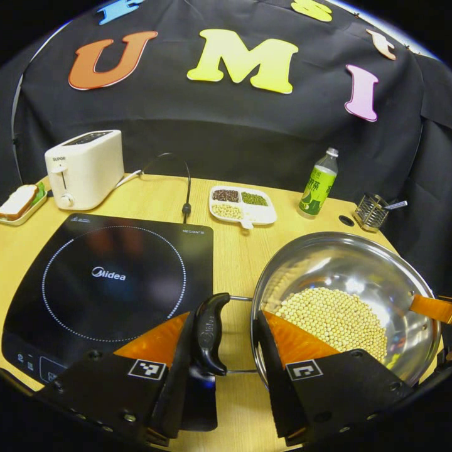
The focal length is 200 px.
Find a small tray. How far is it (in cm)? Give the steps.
Location: (260, 214)
Edge pixels: (209, 202), (276, 213)
Apparent size = √((276 − 209)² + (213 − 202)²) = 68 px
Actual size ≈ 14.5 cm
Distance from the camera = focal length × actual size ÷ apparent size = 200 × 14.5 ÷ 68 = 42.6 cm
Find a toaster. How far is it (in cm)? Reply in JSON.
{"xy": [84, 161], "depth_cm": 27.1}
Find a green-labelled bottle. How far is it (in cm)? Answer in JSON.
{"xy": [324, 173], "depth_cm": 38.0}
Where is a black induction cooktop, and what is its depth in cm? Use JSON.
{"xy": [117, 277], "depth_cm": 20.1}
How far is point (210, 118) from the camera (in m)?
0.508
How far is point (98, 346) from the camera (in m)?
0.126
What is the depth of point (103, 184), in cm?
36.4
